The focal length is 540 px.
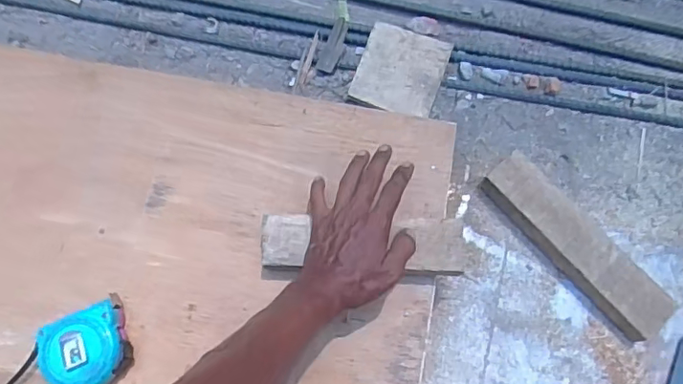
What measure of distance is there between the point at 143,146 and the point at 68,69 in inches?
5.60

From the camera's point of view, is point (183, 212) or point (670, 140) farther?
point (670, 140)

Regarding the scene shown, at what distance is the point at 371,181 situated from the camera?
1.716 feet

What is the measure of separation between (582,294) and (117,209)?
21.17 inches

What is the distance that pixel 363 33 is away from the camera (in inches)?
28.46

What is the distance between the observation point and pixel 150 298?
56.6cm

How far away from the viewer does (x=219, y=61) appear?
722 mm

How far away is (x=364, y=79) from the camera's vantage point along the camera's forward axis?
27.16 inches

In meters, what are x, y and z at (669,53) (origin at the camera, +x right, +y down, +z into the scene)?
(0.434, -0.183, 0.712)

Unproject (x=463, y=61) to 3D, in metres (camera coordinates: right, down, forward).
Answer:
(0.161, -0.172, 0.709)

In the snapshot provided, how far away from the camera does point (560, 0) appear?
737 mm

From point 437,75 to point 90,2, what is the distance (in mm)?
491

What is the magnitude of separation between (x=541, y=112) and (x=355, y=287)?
1.239 ft

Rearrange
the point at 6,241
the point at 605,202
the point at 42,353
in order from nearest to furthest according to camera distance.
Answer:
the point at 42,353
the point at 6,241
the point at 605,202

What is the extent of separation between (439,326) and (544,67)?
0.36 metres

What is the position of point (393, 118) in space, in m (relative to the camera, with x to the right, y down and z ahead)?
(0.061, -0.085, 0.627)

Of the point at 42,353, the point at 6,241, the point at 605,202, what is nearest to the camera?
the point at 42,353

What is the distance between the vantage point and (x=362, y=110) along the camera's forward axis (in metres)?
0.63

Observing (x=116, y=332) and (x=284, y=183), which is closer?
(x=116, y=332)

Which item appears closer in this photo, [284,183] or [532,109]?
[284,183]

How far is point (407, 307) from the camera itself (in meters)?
0.56

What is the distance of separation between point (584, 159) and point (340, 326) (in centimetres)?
37.5

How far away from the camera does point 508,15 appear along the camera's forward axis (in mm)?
728
